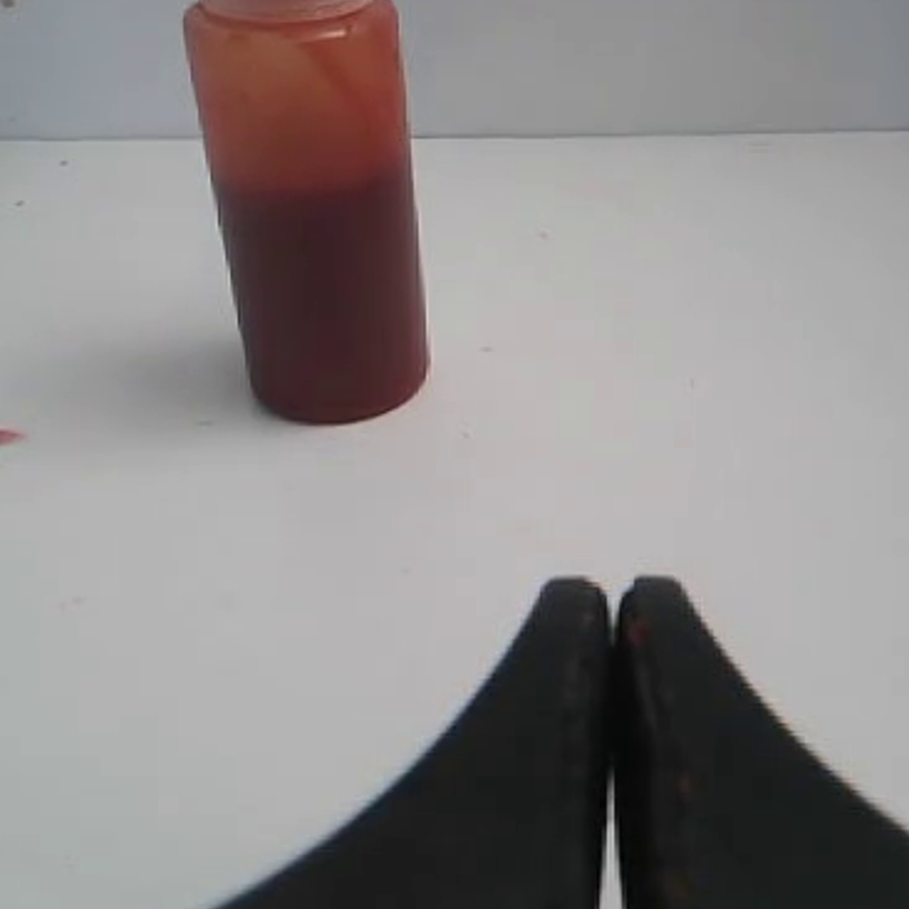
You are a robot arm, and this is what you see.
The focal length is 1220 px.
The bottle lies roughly 0.34 metres from the fingertips.
